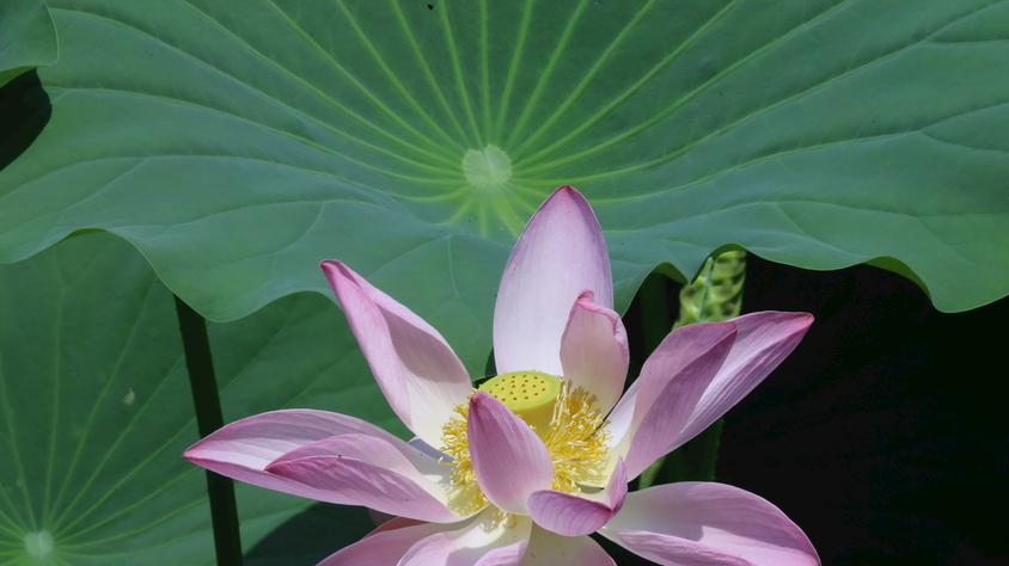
range to the pink lotus petal at <275, 443> (millimetres)	475
the lotus flower at <521, 450> z distance from camera (millimetres)	450
the yellow seed pod at <526, 397> range from camera (millimetres)	491
more distant of the spot at <720, 57> / the spot at <442, 276>	spot at <720, 57>
the spot at <77, 479> z-depth (millimetres)	717
point-to-point distance the pink lotus petal at <275, 443>–the yellow seed pod at <526, 397> (millimetres)	82
